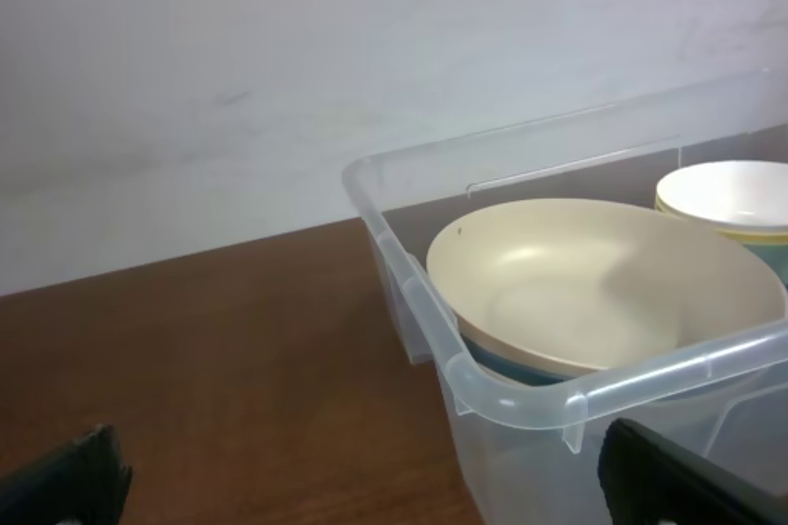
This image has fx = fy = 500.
<question>The container at (774, 427) - right of the hand or not?</question>
<answer>yes</answer>
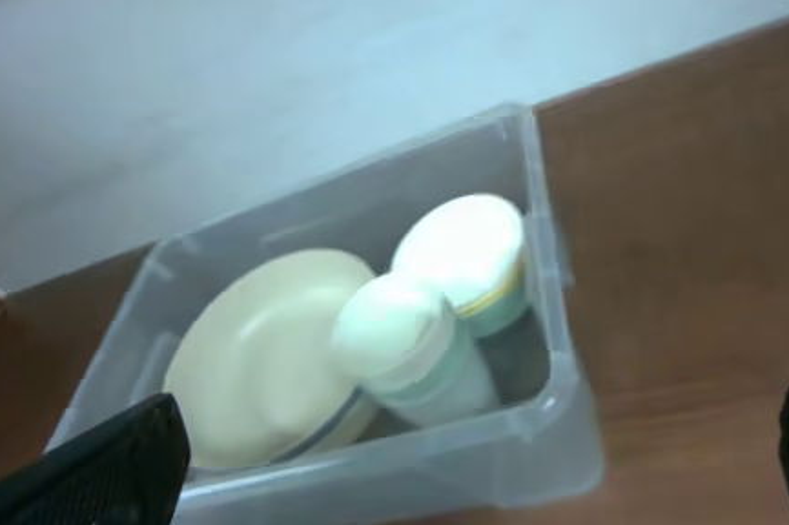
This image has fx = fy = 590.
<question>The container at (512, 458) - right of the hand or not?</question>
<answer>yes</answer>
